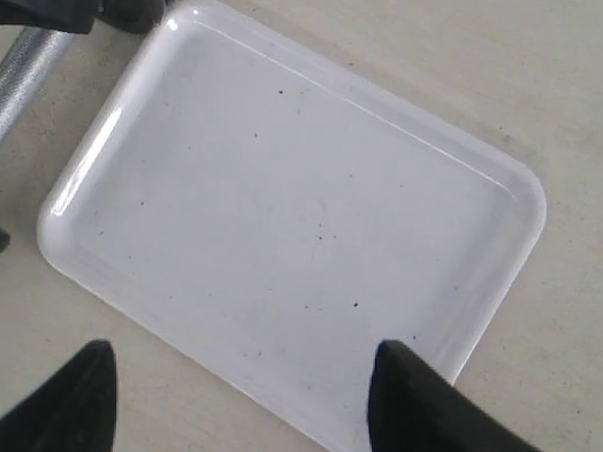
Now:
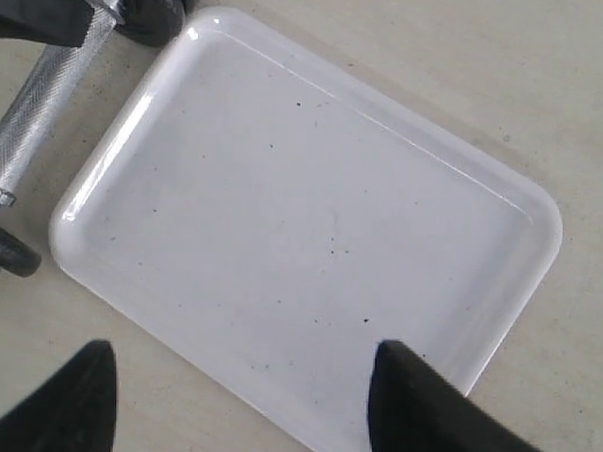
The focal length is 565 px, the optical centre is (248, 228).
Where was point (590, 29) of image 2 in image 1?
[592, 29]
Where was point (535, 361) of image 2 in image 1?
[535, 361]
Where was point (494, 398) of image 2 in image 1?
[493, 398]
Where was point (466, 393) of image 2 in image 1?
[466, 393]
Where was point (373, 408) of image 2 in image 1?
on the gripper
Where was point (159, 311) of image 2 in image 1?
[159, 309]
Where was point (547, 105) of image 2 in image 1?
[548, 105]
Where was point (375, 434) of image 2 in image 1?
on the gripper
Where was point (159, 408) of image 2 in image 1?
[158, 406]
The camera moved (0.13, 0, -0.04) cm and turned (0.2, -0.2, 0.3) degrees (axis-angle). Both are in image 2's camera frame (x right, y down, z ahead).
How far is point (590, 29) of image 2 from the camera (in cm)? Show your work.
In image 1: (592, 29)
Lens distortion: small
With the camera's turn undone = (592, 29) rotated by (-0.2, 0.2, -0.3) degrees = (593, 29)
Parallax in x = 593 - 590 = 3 px, too small to triangulate
Depth ≈ 34.5 cm
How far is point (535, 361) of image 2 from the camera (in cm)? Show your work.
In image 1: (535, 361)
Lens distortion: small
With the camera's turn undone = (535, 361) rotated by (-0.2, 0.2, -0.3) degrees = (538, 362)
Parallax in x = 538 - 535 = 3 px, too small to triangulate
Depth ≈ 32.6 cm
